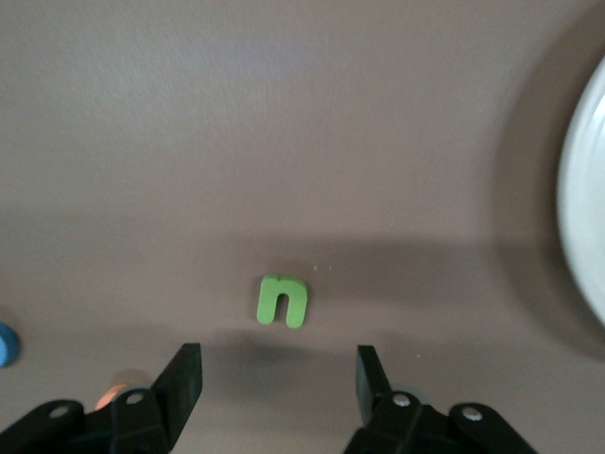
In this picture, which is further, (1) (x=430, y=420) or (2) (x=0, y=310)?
(2) (x=0, y=310)

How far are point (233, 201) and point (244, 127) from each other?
0.118 ft

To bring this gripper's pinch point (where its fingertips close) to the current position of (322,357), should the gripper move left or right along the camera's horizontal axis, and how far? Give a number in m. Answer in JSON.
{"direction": "right", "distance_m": 0.020}

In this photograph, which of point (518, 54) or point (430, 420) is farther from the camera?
point (518, 54)

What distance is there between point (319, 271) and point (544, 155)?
12.3 cm

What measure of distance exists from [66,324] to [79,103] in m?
0.110

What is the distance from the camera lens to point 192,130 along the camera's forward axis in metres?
0.172

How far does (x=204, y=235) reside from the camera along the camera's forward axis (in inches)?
7.09

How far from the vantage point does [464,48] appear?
168 mm

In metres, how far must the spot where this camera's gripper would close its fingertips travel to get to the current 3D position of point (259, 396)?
0.044

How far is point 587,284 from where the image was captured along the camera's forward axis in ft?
0.557

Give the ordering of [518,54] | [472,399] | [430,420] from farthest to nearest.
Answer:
[472,399] → [518,54] → [430,420]

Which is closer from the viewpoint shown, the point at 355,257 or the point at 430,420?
the point at 430,420

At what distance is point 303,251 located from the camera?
7.17 inches

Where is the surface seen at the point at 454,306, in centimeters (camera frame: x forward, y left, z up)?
(18.7, -7.7, -4.0)

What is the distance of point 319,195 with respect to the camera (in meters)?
0.178

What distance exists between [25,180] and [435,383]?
0.231 m

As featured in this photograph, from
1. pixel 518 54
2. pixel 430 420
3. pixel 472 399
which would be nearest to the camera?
pixel 430 420

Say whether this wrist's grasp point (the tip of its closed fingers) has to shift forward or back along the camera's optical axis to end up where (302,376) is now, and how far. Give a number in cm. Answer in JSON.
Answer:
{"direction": "forward", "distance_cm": 2.9}

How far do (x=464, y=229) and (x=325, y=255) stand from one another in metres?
0.070

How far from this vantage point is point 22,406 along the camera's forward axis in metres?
0.192

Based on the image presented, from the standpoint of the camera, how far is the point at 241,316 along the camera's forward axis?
18.7cm

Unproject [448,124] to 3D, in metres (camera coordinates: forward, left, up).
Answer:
(0.174, -0.068, 0.050)

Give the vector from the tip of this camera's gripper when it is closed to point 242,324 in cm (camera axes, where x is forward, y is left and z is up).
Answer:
(2.4, 2.1, 1.0)

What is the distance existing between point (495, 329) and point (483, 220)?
0.058 m

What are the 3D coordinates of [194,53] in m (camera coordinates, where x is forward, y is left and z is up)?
(0.167, 0.051, 0.080)

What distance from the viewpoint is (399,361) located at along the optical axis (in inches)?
7.55
